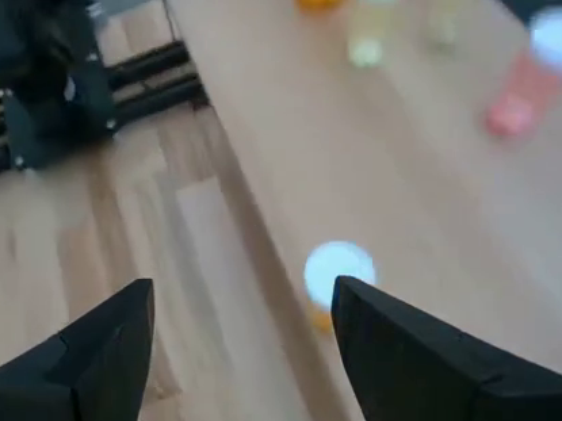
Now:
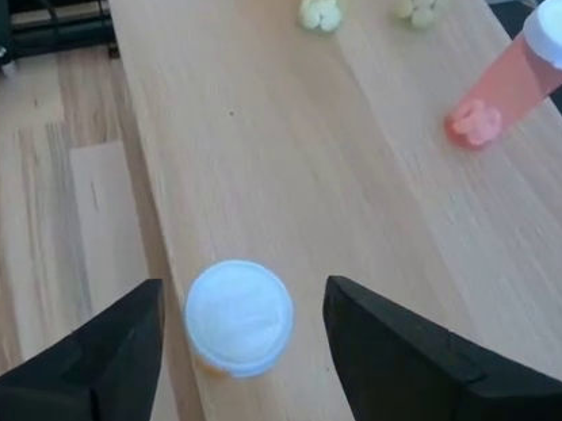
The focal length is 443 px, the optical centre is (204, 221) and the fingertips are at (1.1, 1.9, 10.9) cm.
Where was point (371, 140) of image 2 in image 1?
[424, 143]
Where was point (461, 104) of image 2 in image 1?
[496, 102]
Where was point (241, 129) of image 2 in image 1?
[317, 153]
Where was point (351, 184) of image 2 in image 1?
[413, 180]
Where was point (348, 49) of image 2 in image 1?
[393, 75]
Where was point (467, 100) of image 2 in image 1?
[501, 98]
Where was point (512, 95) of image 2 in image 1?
[536, 86]
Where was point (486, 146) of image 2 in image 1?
[527, 131]
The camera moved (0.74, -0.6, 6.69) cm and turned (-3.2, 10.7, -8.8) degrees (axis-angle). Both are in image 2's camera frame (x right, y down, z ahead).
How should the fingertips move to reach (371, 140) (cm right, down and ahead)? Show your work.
Same point in image 1: (424, 143)
Lens distortion: small
With the camera's turn undone = (424, 143) rotated by (3.2, -10.7, 8.8) degrees = (341, 150)
Shift in x = 341 − 371 = -30 px
Pixels from centre = 341 − 204 = 137 px
Depth = (focal length × move right − pixels from centre × move ahead) ÷ shift = (443 × 0.74 − 137 × 6.69) ÷ (-30) = (327.82 − 916.53) ÷ (-30) = -588.71 ÷ (-30) = 19.6 cm
Right of the camera = (x − centre x) × depth ÷ focal length = (371 − 204) × 19.6 ÷ 443 = 7.4 cm
Down from the camera = (y − centre y) × depth ÷ focal length = (140 − 221) × 19.6 ÷ 443 = -3.6 cm
From the fingertips = (right, down, depth) − fingertips = (7.4, -3.6, 19.6) − (1.1, 1.9, 10.9) = (6.3, -5.5, 8.7) cm
Would closing now pinch that exact spot? no
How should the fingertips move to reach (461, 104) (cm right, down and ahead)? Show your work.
Same point in image 1: (496, 102)
Lens distortion: small
With the camera's turn undone = (496, 102) rotated by (3.2, -10.7, 8.8) degrees = (407, 125)
Shift in x = 407 − 461 = -54 px
Pixels from centre = 407 − 204 = 203 px
Depth = (focal length × move right − pixels from centre × move ahead) ÷ shift = (443 × 0.74 − 203 × 6.69) ÷ (-54) = (327.82 − 1358.07) ÷ (-54) = -1030.25 ÷ (-54) = 19.1 cm
Right of the camera = (x − centre x) × depth ÷ focal length = (461 − 204) × 19.1 ÷ 443 = 11.1 cm
Down from the camera = (y − centre y) × depth ÷ focal length = (104 − 221) × 19.1 ÷ 443 = -5.0 cm
From the fingertips = (right, down, depth) − fingertips = (11.1, -5.0, 19.1) − (1.1, 1.9, 10.9) = (10.0, -6.9, 8.2) cm
Would closing now pinch that exact spot? no
